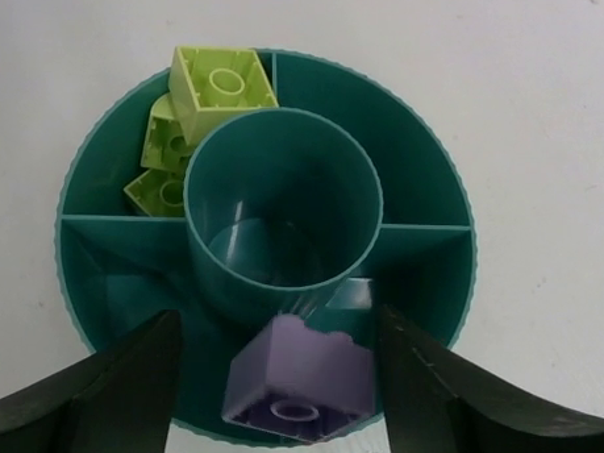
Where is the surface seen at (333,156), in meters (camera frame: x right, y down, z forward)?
(0.011, -0.024, 0.181)

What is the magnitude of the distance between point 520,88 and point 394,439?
0.965ft

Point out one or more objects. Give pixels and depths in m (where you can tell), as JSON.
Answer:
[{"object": "teal dish", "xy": [453, 210], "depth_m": 0.201}, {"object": "empty central cup", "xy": [283, 200], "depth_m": 0.224}, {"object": "purple lego", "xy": [304, 375]}]

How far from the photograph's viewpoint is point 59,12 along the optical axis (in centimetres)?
31.2

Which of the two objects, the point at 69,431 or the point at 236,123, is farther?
the point at 236,123

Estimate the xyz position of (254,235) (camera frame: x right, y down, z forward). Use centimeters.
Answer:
(-2.2, 0.4, 24.6)

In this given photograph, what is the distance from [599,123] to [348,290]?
8.70 inches

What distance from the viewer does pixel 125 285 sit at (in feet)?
0.75

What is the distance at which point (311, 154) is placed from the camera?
0.19m

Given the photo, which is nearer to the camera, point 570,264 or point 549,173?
point 570,264

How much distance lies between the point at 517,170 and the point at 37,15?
30.4 centimetres

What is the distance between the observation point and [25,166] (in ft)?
0.90

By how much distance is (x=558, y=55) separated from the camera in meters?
0.36

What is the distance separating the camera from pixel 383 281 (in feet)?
0.82

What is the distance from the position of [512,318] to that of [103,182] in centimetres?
22.2

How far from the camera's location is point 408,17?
0.35m

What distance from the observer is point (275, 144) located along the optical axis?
184 mm

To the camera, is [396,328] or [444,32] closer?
[396,328]
